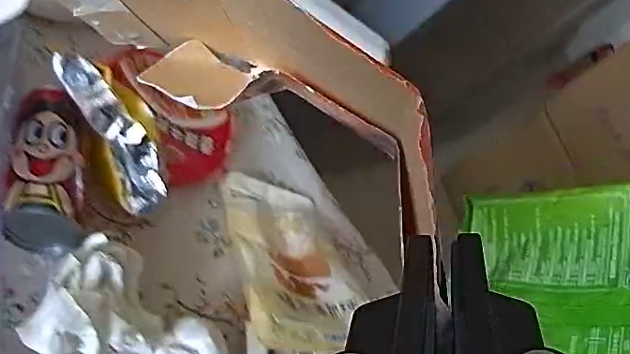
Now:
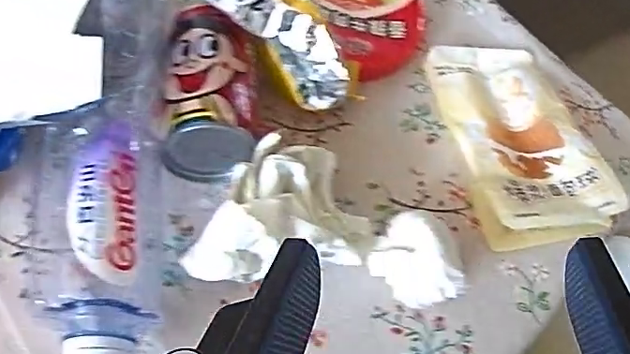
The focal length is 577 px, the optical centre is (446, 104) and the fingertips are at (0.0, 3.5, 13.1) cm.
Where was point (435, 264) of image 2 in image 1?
out of view
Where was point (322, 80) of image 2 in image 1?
[142, 186]
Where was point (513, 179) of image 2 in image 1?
[285, 292]
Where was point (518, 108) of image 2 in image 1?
[296, 240]
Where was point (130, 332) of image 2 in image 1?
out of view
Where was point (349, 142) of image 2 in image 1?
[151, 242]
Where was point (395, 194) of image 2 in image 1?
[182, 297]
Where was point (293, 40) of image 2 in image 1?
[126, 146]
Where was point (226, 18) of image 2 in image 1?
[76, 109]
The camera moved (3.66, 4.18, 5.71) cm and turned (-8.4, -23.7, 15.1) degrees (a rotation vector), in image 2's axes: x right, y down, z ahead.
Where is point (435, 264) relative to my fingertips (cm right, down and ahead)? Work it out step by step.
Same point in image 1: out of view, so can't triangulate
Depth by eye ≈ 26.8 cm
Right of the camera ≈ -0.5 cm
Down from the camera ≈ 7.7 cm
From the fingertips = (right, down, depth) − fingertips = (-0.5, 7.7, 26.8) − (0.0, 3.5, 13.1) = (-0.5, 4.2, 13.7) cm
Would the fingertips close on that exact spot? no
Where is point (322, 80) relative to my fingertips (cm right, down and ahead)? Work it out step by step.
Same point in image 1: (142, 186)
Lens distortion: too large to triangulate
Depth by eye ≈ 29.6 cm
Right of the camera = (x − centre x) × depth / focal length = (322 − 446) × 29.6 / 577 = -6.4 cm
Down from the camera = (y − centre y) × depth / focal length = (80 − 104) × 29.6 / 577 = -1.2 cm
From the fingertips = (right, down, depth) − fingertips = (-6.4, -1.2, 29.6) − (0.0, 3.5, 13.1) = (-6.4, -4.7, 16.5) cm
Would the fingertips close on that exact spot? no
